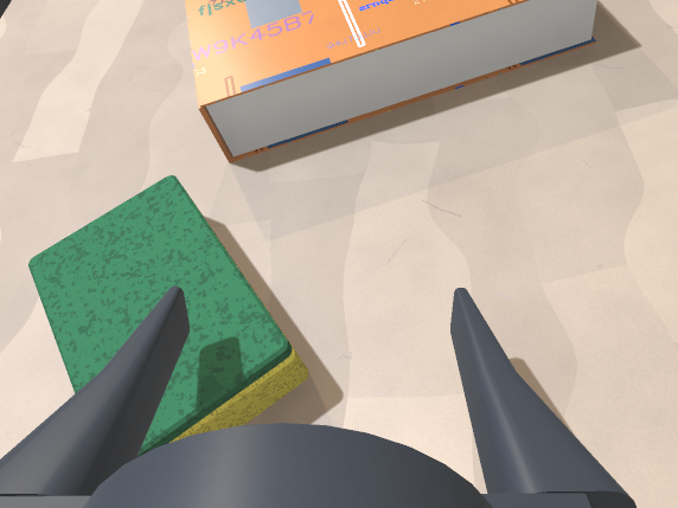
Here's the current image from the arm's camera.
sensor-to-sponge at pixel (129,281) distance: 7.4 inches
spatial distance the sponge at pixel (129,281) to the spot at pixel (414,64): 5.3 inches
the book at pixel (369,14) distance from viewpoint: 9.0 inches
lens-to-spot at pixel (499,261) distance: 7.5 inches
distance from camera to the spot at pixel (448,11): 8.6 inches
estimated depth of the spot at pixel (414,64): 8.9 inches
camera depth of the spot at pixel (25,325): 8.7 inches
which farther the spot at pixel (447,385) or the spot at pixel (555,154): the spot at pixel (555,154)
